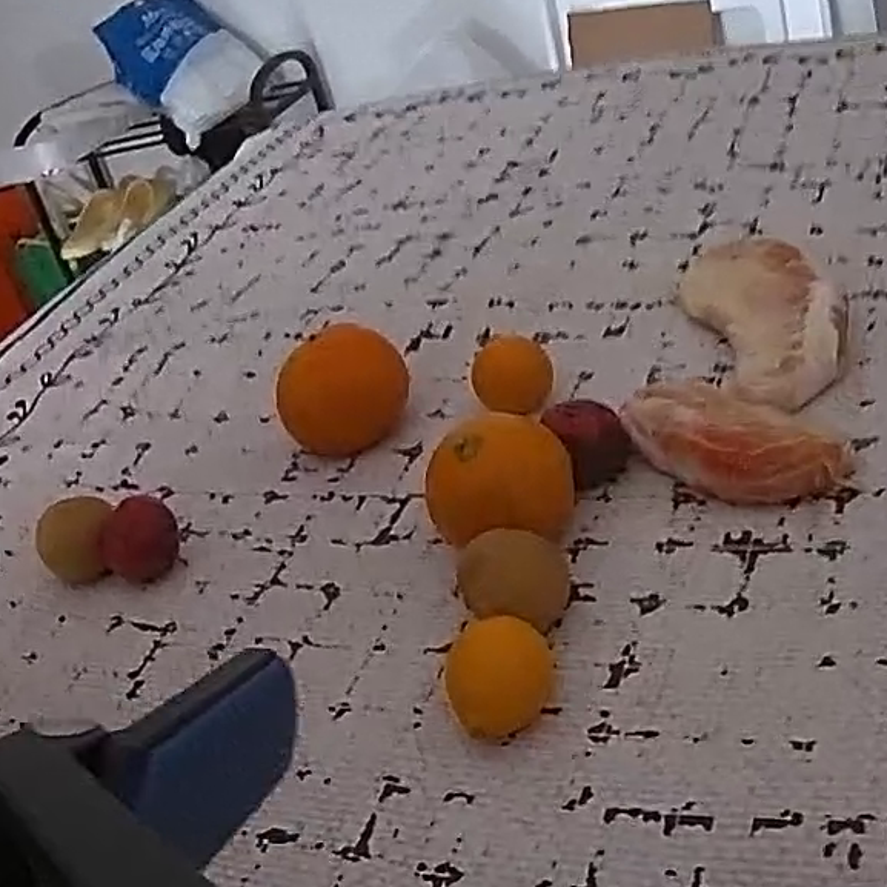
[request] Imagine showing someone this image flipped left-to-right; which object would they see farther left, the small orange fruit located at x=343, y=385 or the dull yellow-green fruit located at x=514, y=572?
[reply] the dull yellow-green fruit
[request] If the photo were a map with north at the top, would the small orange fruit located at x=343, y=385 be south of the dull yellow-green fruit located at x=514, y=572?
[reply] no
[request] A person stands opposite the camera, facing it. Is 'reach left from the small orange fruit located at x=343, y=385' the right advice for getting the dull yellow-green fruit located at x=514, y=572?
[reply] yes
